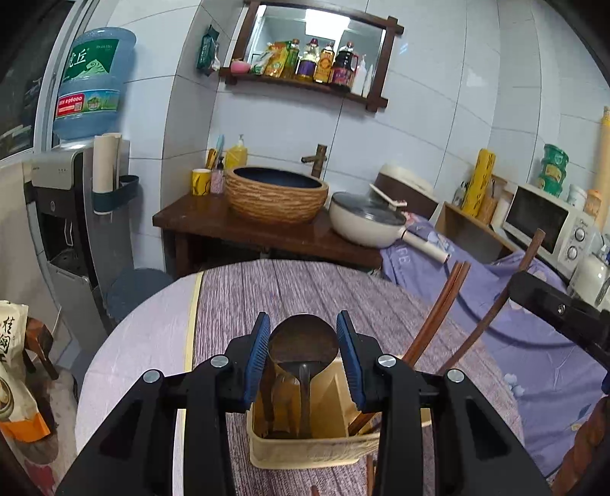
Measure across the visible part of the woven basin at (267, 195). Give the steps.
Real size ≈ 33.9 cm
Opposite edges: (225, 188), (323, 204)
Apparent size = √((323 - 225)² + (204 - 188)²) = 99 px
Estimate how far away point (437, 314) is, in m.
0.173
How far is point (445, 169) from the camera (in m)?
1.037
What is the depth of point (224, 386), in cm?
6.7
